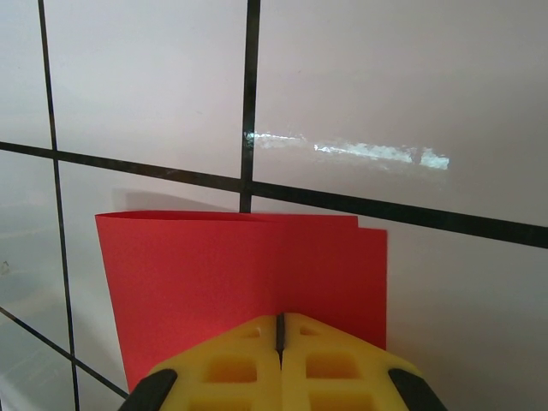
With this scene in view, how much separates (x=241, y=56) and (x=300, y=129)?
2.6cm

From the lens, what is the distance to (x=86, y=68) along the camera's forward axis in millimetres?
122

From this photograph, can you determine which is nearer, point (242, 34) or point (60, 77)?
point (242, 34)

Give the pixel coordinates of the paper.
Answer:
[231, 265]

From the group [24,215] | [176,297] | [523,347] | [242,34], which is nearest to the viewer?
[523,347]

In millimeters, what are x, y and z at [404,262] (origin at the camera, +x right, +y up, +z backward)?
(29, -12, -75)

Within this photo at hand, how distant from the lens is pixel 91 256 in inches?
5.55

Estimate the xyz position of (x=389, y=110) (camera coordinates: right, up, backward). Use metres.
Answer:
(0.024, 0.021, -0.071)

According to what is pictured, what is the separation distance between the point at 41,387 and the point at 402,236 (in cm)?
22.2

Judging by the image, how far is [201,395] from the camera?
0.06 meters

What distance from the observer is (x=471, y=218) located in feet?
0.22

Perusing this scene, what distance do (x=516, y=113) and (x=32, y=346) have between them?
0.788 feet

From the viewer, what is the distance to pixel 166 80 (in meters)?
0.10

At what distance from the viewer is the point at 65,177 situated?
5.56 inches

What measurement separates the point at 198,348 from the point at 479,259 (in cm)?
6.1

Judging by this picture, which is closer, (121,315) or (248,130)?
(248,130)

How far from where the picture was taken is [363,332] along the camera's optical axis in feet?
0.27

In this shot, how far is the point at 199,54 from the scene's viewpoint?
0.09 metres
